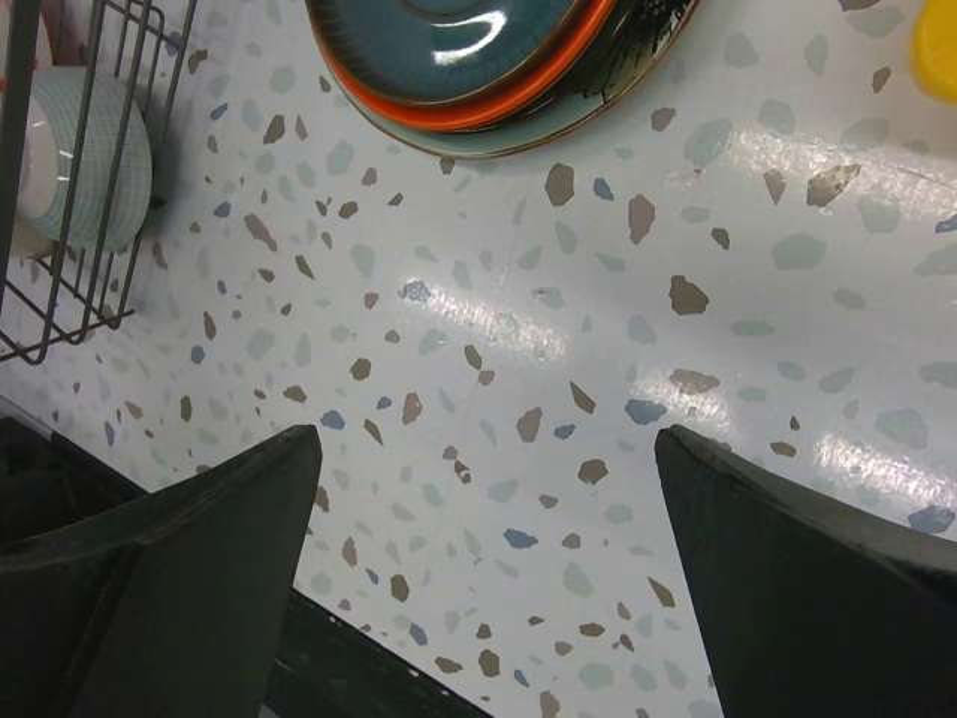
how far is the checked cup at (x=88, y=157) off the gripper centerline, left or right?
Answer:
Left by 22.4cm
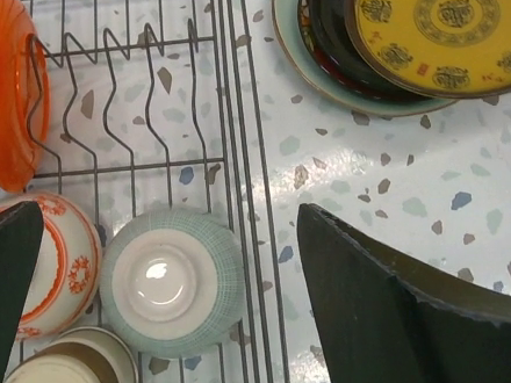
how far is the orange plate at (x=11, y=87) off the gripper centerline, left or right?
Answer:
Left by 10.9cm
